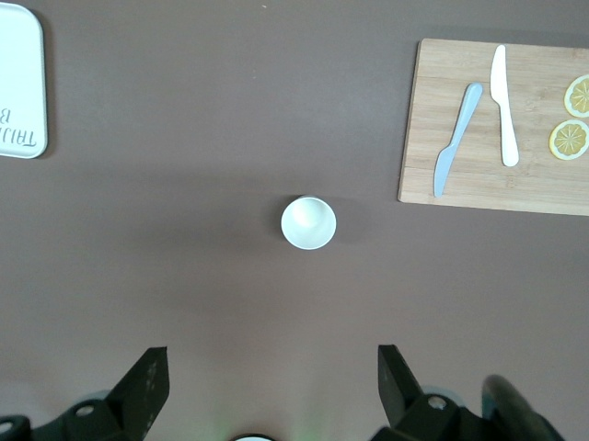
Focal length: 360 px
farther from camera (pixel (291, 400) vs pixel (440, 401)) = pixel (291, 400)
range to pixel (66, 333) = 64.1 cm
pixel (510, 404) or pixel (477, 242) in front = pixel (510, 404)
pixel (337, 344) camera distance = 63.1 cm
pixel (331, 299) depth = 61.2 cm
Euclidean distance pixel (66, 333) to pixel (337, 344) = 49.0 cm
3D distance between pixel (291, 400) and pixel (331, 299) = 21.7 cm
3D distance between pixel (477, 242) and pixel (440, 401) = 54.2 cm
